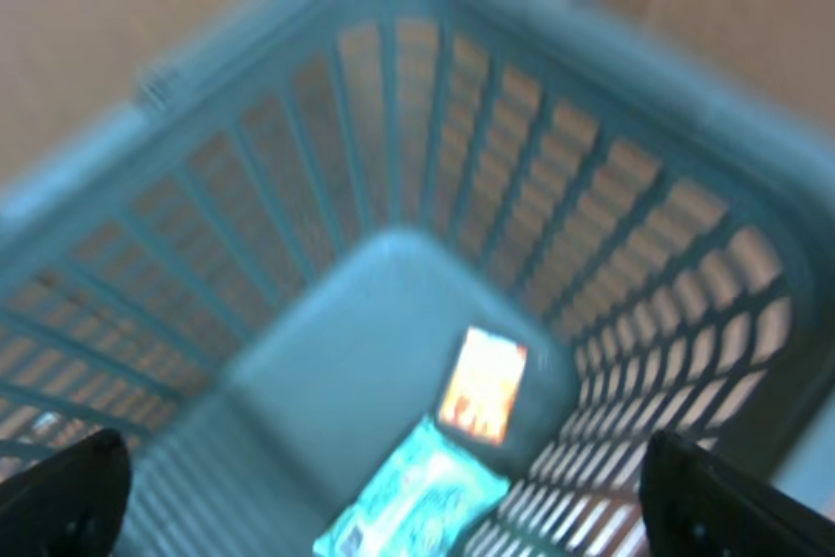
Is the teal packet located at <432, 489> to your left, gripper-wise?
nope

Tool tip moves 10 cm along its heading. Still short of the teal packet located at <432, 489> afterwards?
yep

